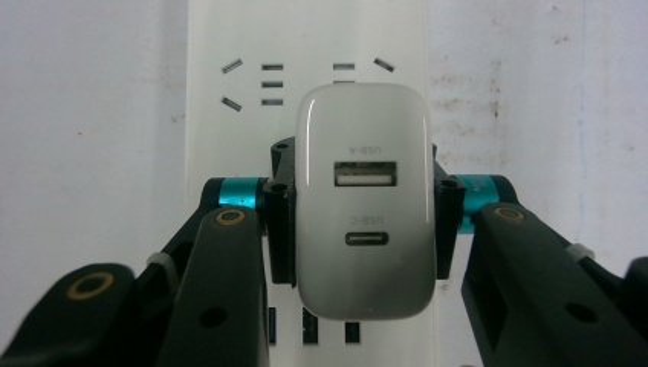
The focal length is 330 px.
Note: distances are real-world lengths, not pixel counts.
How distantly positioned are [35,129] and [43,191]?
0.092 feet

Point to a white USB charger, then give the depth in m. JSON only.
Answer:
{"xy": [366, 201], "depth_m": 0.079}

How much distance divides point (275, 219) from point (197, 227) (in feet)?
0.06

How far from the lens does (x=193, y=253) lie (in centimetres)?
6.4

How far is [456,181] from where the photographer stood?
86 millimetres

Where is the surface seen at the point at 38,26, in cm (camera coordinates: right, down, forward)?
(-12.8, -7.0, 14.8)

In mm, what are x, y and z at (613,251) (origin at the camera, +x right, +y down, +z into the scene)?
(127, 30, 144)

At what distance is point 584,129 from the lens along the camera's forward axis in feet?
0.48

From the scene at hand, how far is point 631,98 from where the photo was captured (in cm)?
14.9

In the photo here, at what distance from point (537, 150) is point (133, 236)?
0.593 ft

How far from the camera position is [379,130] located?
0.08m

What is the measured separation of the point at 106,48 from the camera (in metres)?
0.15

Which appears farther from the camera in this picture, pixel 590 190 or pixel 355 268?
pixel 590 190

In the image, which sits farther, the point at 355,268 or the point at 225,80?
the point at 225,80

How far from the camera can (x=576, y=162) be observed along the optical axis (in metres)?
0.15

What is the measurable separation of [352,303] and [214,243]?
1.39 inches

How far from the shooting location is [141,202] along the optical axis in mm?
143

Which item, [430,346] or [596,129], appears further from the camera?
[596,129]
